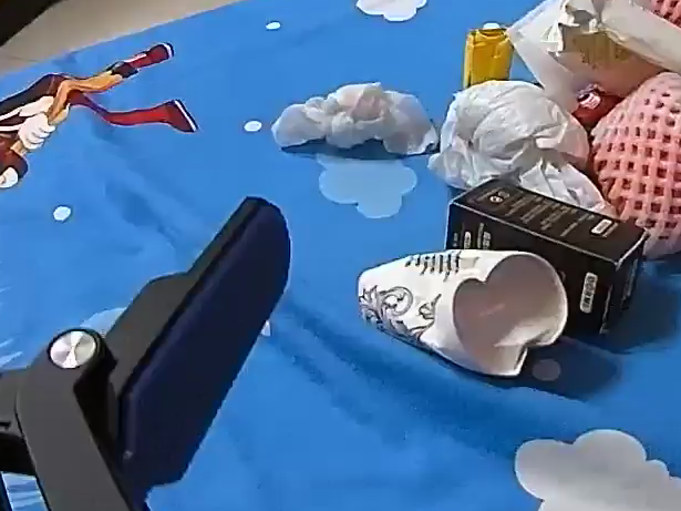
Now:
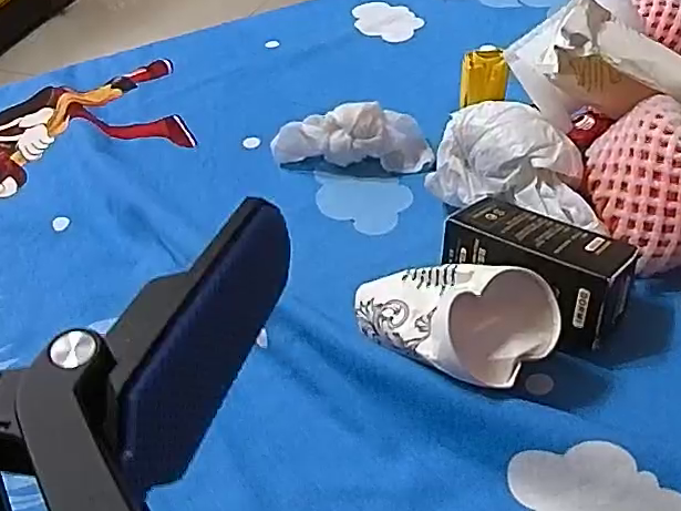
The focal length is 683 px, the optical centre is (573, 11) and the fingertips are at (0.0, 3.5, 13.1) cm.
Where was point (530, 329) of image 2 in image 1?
[537, 315]
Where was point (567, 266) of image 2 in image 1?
[574, 250]
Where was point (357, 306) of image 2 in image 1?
[360, 293]
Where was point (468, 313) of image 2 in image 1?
[473, 299]
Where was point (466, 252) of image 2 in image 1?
[471, 236]
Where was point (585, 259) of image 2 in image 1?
[592, 243]
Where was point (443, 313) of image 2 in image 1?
[448, 300]
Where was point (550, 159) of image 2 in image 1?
[556, 139]
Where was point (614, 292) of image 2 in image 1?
[621, 275]
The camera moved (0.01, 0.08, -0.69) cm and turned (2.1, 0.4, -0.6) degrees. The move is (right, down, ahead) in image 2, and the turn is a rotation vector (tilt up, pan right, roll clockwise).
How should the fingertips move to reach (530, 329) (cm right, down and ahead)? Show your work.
Same point in image 1: (537, 315)
Lens distortion: too large to triangulate
Depth by eye ≈ 25.5 cm
Right of the camera ≈ -1.7 cm
Down from the camera ≈ 12.9 cm
Offset = (right, down, depth) - fingertips = (-1.7, 12.9, 25.5) - (0.0, 3.5, 13.1) = (-1.7, 9.4, 12.4) cm
Would closing now pinch that exact spot? no
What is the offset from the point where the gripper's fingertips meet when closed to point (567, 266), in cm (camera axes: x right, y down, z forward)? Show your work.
Same point in image 1: (574, 250)
Lens distortion: too large to triangulate
Depth by eye ≈ 27.9 cm
Right of the camera ≈ -0.2 cm
Down from the camera ≈ 11.0 cm
Offset = (right, down, depth) - fingertips = (-0.2, 11.0, 27.9) - (0.0, 3.5, 13.1) = (-0.2, 7.5, 14.8) cm
Would closing now pinch that exact spot? no
